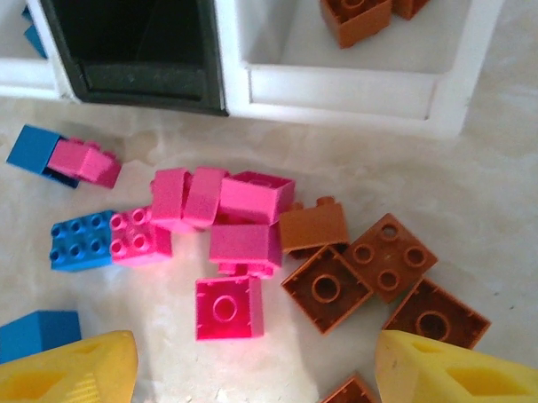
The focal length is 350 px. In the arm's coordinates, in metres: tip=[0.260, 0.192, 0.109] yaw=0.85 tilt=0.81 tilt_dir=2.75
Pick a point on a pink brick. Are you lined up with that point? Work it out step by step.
Pink brick: pixel (229, 302)
Spot straight below the gripper: (316, 337)
Error right in the image ≈ -0.041 m
Error up in the image ≈ 0.019 m
Image right, in the arm's axes = (cos(yaw), sin(yaw)) = (cos(0.85), sin(0.85)) = (0.660, 0.751)
Image up, in the arm's axes = (-sin(yaw), cos(yaw)) = (-0.751, 0.660)
Move = error right × image right + error up × image up = -0.041 × (0.660, 0.751) + 0.019 × (-0.751, 0.660) = (-0.041, -0.018) m
New position = tip + move = (0.260, 0.192) + (-0.041, -0.018) = (0.219, 0.174) m
Length of the move = √((-0.041)² + (-0.018)²) = 0.045 m
Lined up (within 0.02 m)? 0.045 ≥ 0.02, so no
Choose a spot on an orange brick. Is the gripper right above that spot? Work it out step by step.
Orange brick: pixel (391, 259)
Spot straight below the gripper: (316, 337)
Error right in the image ≈ 0.040 m
Error up in the image ≈ 0.036 m
Image right, in the arm's axes = (cos(yaw), sin(yaw)) = (cos(0.85), sin(0.85)) = (0.660, 0.751)
Image up, in the arm's axes = (-sin(yaw), cos(yaw)) = (-0.751, 0.660)
Move = error right × image right + error up × image up = 0.040 × (0.660, 0.751) + 0.036 × (-0.751, 0.660) = (-0.001, 0.054) m
New position = tip + move = (0.260, 0.192) + (-0.001, 0.054) = (0.259, 0.246) m
Length of the move = √((-0.001)² + 0.054²) = 0.054 m
Lined up (within 0.02 m)? 0.054 ≥ 0.02, so no
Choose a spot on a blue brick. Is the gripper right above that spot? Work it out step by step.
Blue brick: pixel (43, 330)
Spot straight below the gripper: (316, 337)
Error right in the image ≈ -0.154 m
Error up in the image ≈ 0.004 m
Image right, in the arm's axes = (cos(yaw), sin(yaw)) = (cos(0.85), sin(0.85)) = (0.660, 0.751)
Image up, in the arm's axes = (-sin(yaw), cos(yaw)) = (-0.751, 0.660)
Move = error right × image right + error up × image up = -0.154 × (0.660, 0.751) + 0.004 × (-0.751, 0.660) = (-0.105, -0.113) m
New position = tip + move = (0.260, 0.192) + (-0.105, -0.113) = (0.155, 0.079) m
Length of the move = √((-0.105)² + (-0.113)²) = 0.154 m
Lined up (within 0.02 m)? 0.154 ≥ 0.02, so no
